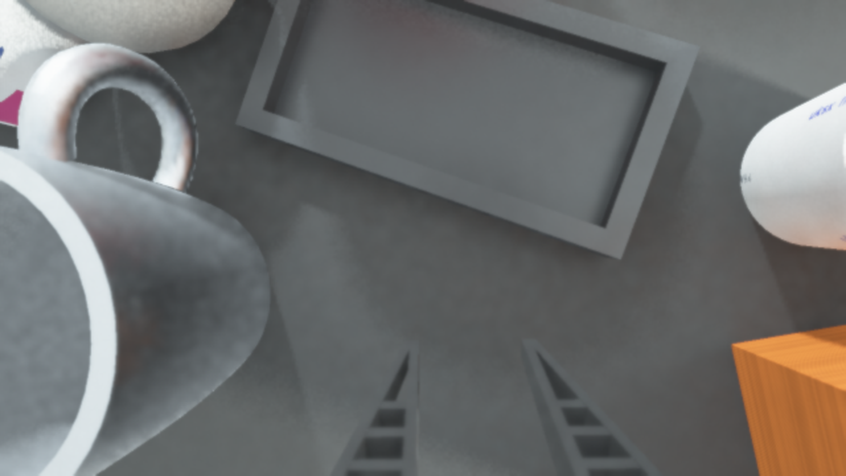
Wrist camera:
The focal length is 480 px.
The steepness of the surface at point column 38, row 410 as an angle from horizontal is 87°.
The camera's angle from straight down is 6°.
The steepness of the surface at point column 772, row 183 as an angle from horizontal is 87°.
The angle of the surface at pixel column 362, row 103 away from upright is 90°.
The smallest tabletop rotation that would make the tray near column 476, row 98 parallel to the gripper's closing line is 20°.
